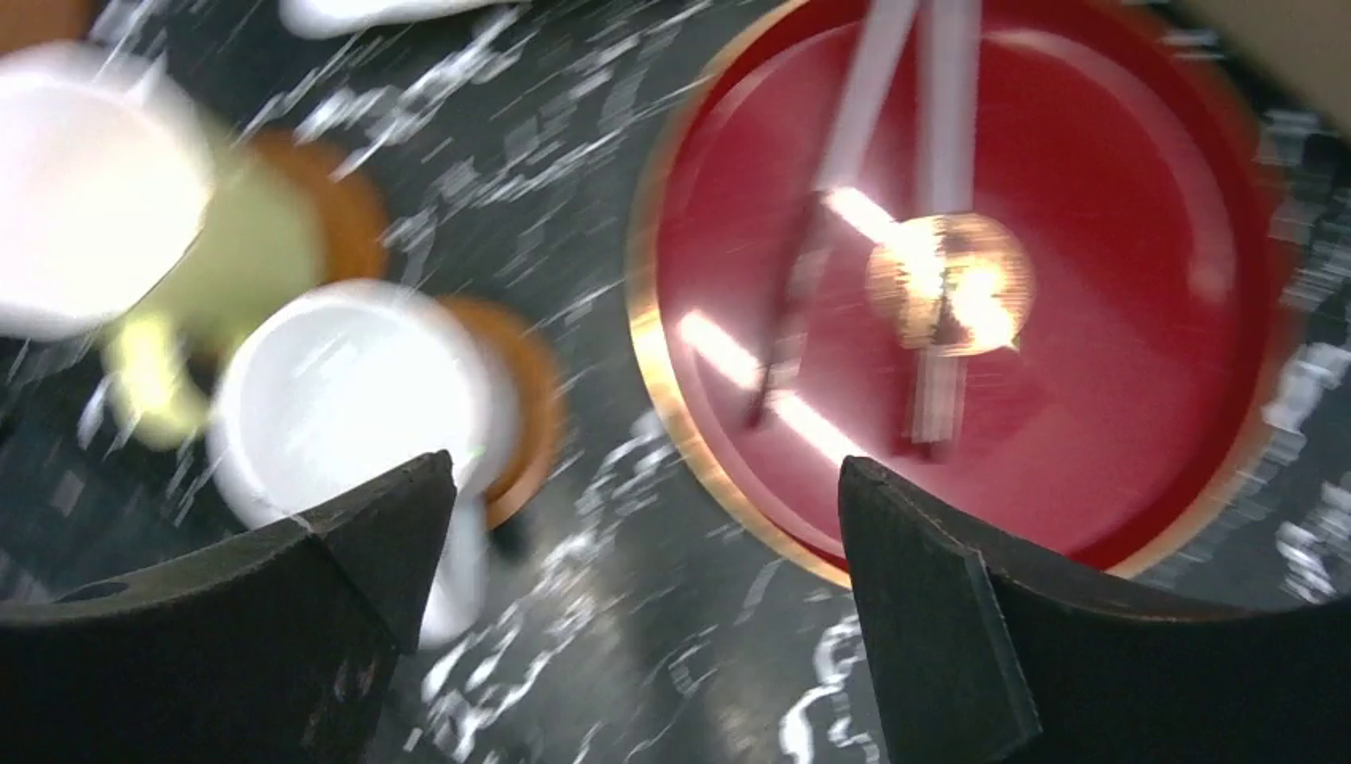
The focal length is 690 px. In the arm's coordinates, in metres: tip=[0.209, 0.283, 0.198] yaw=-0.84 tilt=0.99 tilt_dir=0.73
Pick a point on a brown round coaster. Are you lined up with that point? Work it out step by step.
Brown round coaster: pixel (349, 206)
Where the gripper would land if lowered vertically: (656, 469)
Error right in the image ≈ -0.146 m
Error up in the image ≈ 0.127 m
Image right, in the arm's axes = (cos(yaw), sin(yaw)) = (cos(-0.84), sin(-0.84)) = (0.667, -0.745)
Image up, in the arm's axes = (-sin(yaw), cos(yaw)) = (0.745, 0.667)
Move = error right × image right + error up × image up = -0.146 × (0.667, -0.745) + 0.127 × (0.745, 0.667) = (-0.003, 0.193) m
New position = tip + move = (0.209, 0.283) + (-0.003, 0.193) = (0.206, 0.476) m
Length of the move = √((-0.003)² + 0.193²) = 0.193 m
Lined up (within 0.02 m)? 0.193 ≥ 0.02, so no
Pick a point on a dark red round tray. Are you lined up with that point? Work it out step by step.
Dark red round tray: pixel (1109, 422)
Where the gripper would land if lowered vertically: (656, 469)
Error right in the image ≈ 0.223 m
Error up in the image ≈ 0.021 m
Image right, in the arm's axes = (cos(yaw), sin(yaw)) = (cos(-0.84), sin(-0.84)) = (0.667, -0.745)
Image up, in the arm's axes = (-sin(yaw), cos(yaw)) = (0.745, 0.667)
Move = error right × image right + error up × image up = 0.223 × (0.667, -0.745) + 0.021 × (0.745, 0.667) = (0.164, -0.152) m
New position = tip + move = (0.209, 0.283) + (0.164, -0.152) = (0.373, 0.131) m
Length of the move = √(0.164² + (-0.152)²) = 0.224 m
Lined up (within 0.02 m)? 0.224 ≥ 0.02, so no
